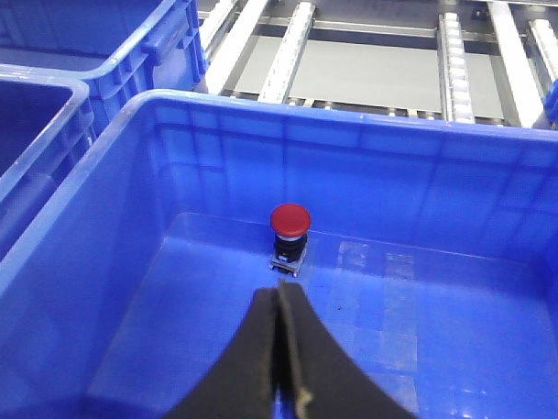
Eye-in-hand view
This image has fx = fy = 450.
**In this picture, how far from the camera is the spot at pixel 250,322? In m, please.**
0.094

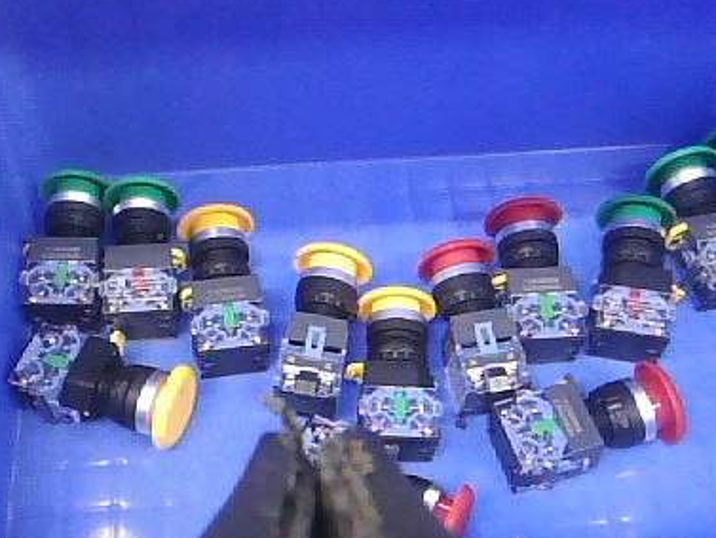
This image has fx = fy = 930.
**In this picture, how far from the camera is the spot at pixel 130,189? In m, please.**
0.454

